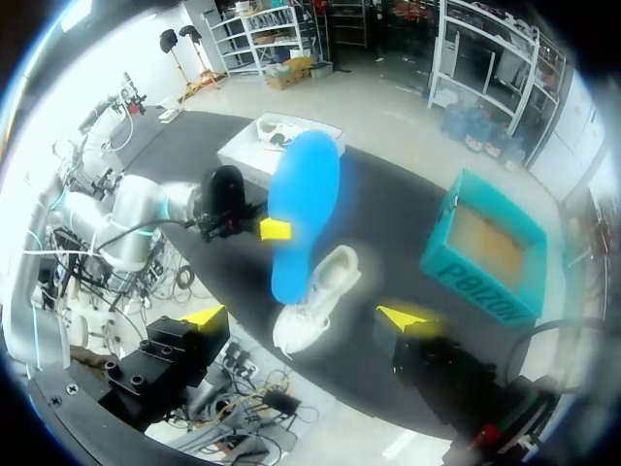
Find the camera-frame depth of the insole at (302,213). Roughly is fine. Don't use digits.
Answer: Twenty-five centimetres.
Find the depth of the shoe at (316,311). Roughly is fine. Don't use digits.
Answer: Forty centimetres.
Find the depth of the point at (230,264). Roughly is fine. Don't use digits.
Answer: Fifty-eight centimetres.
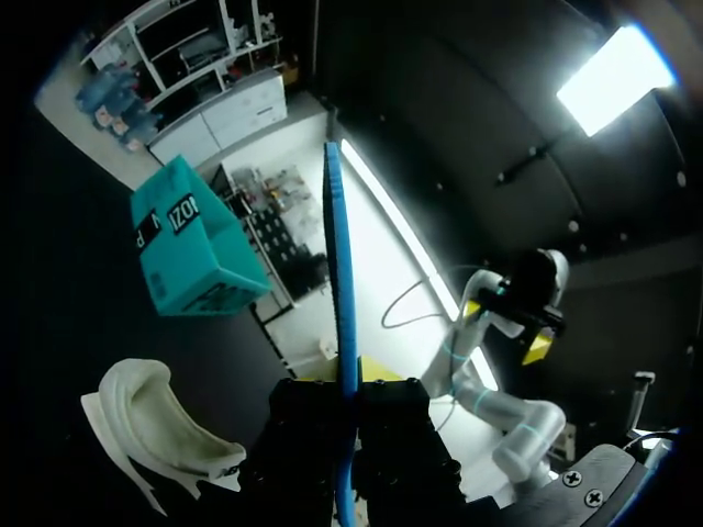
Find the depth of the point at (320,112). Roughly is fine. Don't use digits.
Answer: Three hundred three centimetres.
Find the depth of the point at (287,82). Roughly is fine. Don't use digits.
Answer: Two hundred thirty-eight centimetres.
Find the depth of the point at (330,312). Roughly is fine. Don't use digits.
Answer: Three hundred two centimetres.
